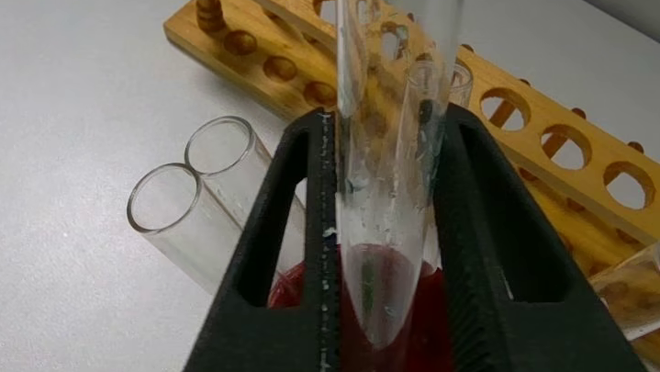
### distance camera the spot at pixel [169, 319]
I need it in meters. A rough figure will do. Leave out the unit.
0.28

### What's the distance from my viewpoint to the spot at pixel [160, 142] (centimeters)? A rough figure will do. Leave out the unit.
32

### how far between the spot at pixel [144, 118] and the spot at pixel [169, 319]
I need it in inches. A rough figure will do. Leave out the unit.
4

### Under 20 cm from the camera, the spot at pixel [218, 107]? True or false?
false

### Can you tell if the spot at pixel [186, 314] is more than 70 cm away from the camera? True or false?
false

